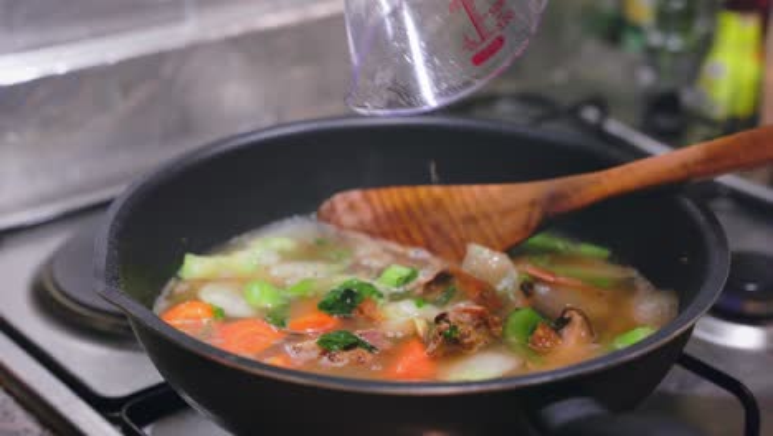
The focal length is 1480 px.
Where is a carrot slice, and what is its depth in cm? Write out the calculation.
Pixel: (248, 336)
Endpoints: (220, 337), (283, 334)
Size in pixels = sqrt((283 - 220)^2 + (337 - 334)^2) = 63 px
Actual size: about 2.6 cm
Distance = focal length * actual size / size in pixels = 1480 * 2.6 / 63 = 61.1 cm
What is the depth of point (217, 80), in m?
0.779
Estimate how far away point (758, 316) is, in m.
0.643
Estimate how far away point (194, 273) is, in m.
0.657
